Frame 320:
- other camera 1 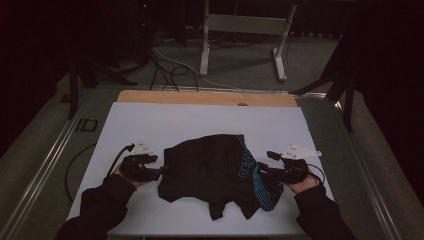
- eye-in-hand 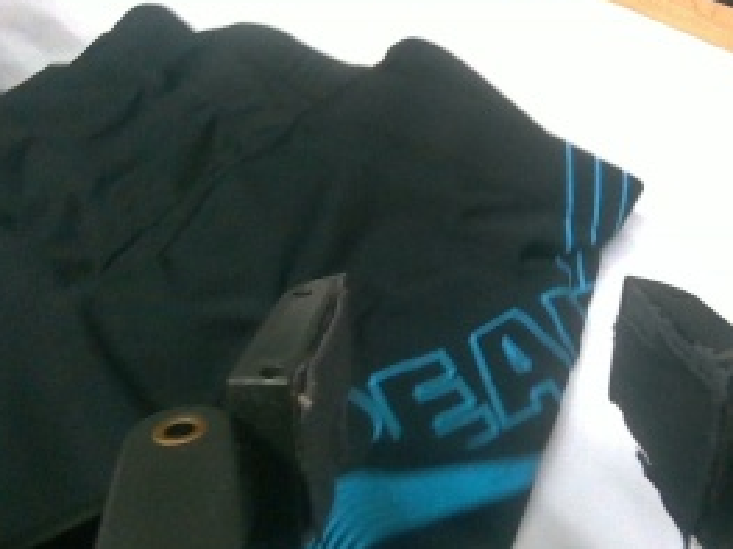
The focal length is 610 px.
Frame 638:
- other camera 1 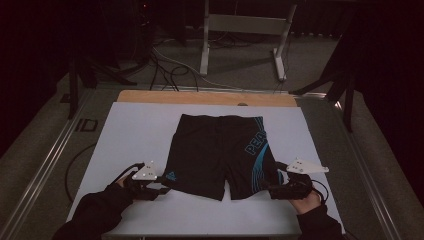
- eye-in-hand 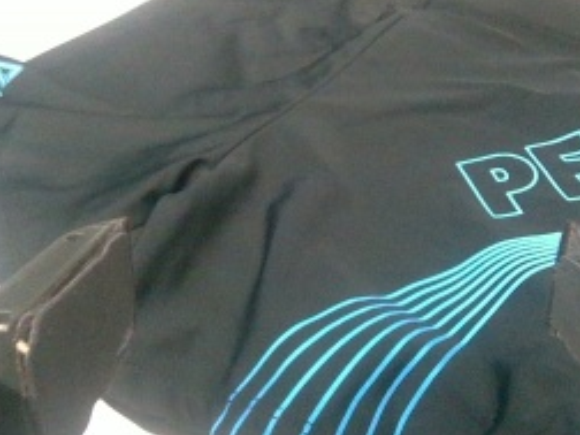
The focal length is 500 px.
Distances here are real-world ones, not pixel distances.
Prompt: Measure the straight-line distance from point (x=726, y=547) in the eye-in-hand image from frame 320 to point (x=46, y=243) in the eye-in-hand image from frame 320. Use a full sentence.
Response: The actual distance between point (x=726, y=547) in the eye-in-hand image from frame 320 and point (x=46, y=243) in the eye-in-hand image from frame 320 is close to 25.8 centimeters.

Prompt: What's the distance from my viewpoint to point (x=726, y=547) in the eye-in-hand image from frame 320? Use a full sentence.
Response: Looking through the camera, point (x=726, y=547) in the eye-in-hand image from frame 320 is about 6.9 centimeters away.

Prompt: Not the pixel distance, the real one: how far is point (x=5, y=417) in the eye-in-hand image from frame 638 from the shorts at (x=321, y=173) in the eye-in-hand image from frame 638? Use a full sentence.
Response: The real-world distance between point (x=5, y=417) in the eye-in-hand image from frame 638 and the shorts at (x=321, y=173) in the eye-in-hand image from frame 638 is approximately 19.3 centimeters.

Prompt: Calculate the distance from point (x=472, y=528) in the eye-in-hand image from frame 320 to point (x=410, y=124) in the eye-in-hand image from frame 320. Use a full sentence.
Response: The real-world distance between point (x=472, y=528) in the eye-in-hand image from frame 320 and point (x=410, y=124) in the eye-in-hand image from frame 320 is approximately 18.1 centimeters.

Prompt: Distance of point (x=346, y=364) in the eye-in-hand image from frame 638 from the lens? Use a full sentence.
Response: The picture puts point (x=346, y=364) in the eye-in-hand image from frame 638 at a depth of 17.6 centimeters.

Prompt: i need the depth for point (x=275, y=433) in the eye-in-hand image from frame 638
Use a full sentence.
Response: Point (x=275, y=433) in the eye-in-hand image from frame 638 sits 16.6 centimeters from the camera.

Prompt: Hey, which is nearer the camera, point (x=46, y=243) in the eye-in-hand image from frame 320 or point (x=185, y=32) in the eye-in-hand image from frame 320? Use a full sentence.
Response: Comparing point (x=46, y=243) in the eye-in-hand image from frame 320 with point (x=185, y=32) in the eye-in-hand image from frame 320, the nearer to the camera is point (x=46, y=243) in the eye-in-hand image from frame 320.

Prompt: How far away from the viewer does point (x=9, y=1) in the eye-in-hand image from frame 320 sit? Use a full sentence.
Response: The camera sees point (x=9, y=1) in the eye-in-hand image from frame 320 at a depth of 42.0 centimeters.

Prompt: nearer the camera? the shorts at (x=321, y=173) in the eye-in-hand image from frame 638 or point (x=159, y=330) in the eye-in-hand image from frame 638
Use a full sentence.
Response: Between the shorts at (x=321, y=173) in the eye-in-hand image from frame 638 and point (x=159, y=330) in the eye-in-hand image from frame 638, the one that comes first in depth is point (x=159, y=330) in the eye-in-hand image from frame 638.

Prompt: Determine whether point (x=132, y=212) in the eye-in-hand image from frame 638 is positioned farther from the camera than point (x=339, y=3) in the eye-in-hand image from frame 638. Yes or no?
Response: no

